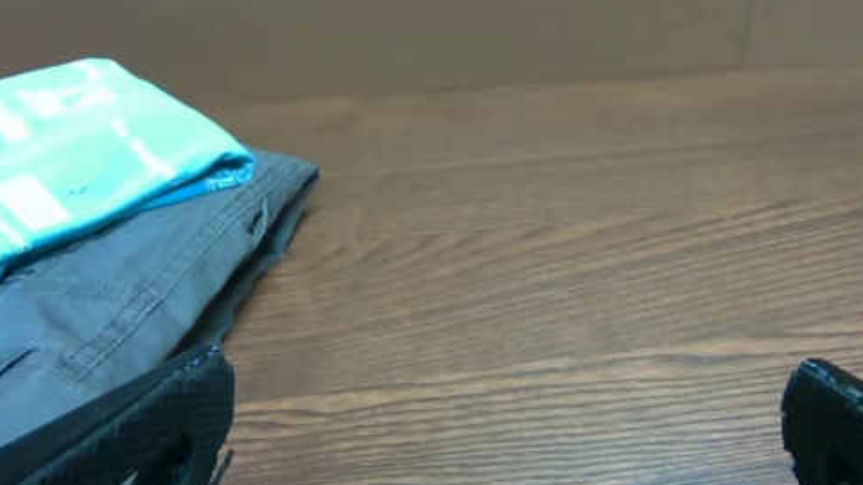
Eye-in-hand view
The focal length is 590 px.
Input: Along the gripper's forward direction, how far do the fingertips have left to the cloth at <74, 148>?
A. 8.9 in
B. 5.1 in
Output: A.
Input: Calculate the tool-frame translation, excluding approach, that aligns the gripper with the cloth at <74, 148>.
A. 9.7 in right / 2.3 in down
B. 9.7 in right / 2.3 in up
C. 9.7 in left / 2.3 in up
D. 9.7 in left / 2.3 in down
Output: D.
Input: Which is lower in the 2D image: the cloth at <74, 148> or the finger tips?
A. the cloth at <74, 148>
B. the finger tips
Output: B.
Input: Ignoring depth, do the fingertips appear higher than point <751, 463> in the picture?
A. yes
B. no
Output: A.
